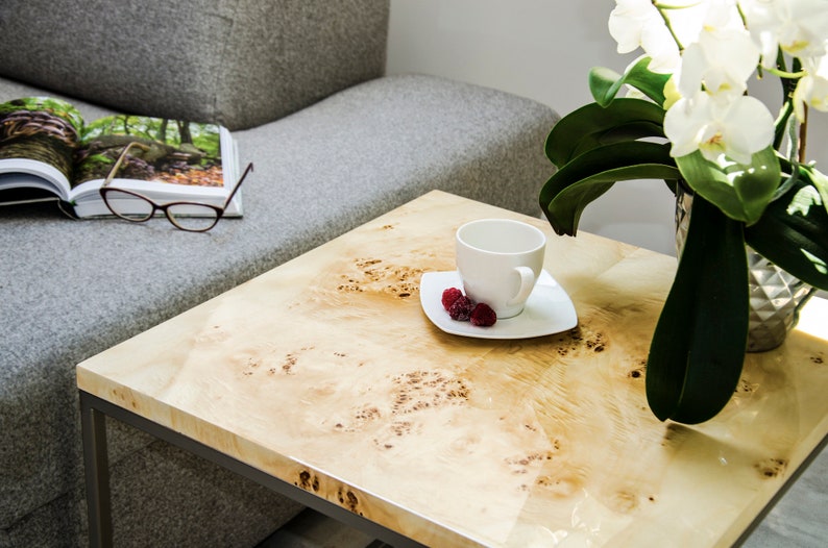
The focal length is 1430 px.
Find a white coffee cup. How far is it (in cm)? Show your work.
Pixel: (500, 263)
Opposite edges: (492, 219), (509, 317)
Size in pixels = √((509 − 492)² + (317 − 219)²) = 99 px
True size ≈ 8.8 cm
Distance = focal length × true size / size in pixels = 1430 × 8.8 / 99 = 127.1 cm
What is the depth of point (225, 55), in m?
1.912
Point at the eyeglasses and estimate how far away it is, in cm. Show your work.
Pixel: (170, 209)
Opposite edges: (100, 192), (223, 214)
Size in pixels = √((223 − 100)² + (214 − 192)²) = 125 px
True size ≈ 13.9 cm
Distance = focal length × true size / size in pixels = 1430 × 13.9 / 125 = 159.0 cm
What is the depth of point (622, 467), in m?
1.112
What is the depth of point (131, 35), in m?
1.956
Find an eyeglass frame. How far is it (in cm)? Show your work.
Pixel: (166, 205)
Opposite edges: (100, 185), (226, 206)
Size in pixels = √((226 − 100)² + (206 − 185)²) = 128 px
True size ≈ 14.0 cm
Distance = focal length × true size / size in pixels = 1430 × 14.0 / 128 = 156.4 cm
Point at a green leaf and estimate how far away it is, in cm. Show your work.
Pixel: (702, 322)
Opposite edges: (683, 422), (721, 214)
Size in pixels = √((721 − 683)² + (422 − 214)²) = 211 px
True size ≈ 16.8 cm
Distance = focal length × true size / size in pixels = 1430 × 16.8 / 211 = 113.9 cm
